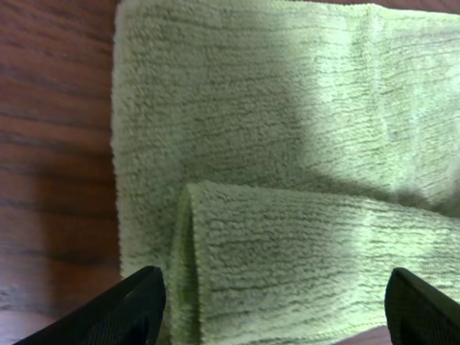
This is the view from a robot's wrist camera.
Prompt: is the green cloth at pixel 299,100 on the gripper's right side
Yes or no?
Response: yes

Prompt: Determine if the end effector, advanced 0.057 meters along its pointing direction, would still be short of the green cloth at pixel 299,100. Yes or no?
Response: yes

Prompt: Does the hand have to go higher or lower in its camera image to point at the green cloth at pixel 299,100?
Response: Go up.

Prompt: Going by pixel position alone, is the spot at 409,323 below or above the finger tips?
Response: In the image, the spot at 409,323 is below the finger tips.

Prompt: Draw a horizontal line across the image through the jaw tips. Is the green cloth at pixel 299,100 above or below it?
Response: The green cloth at pixel 299,100 appears above the jaw tips in the image.

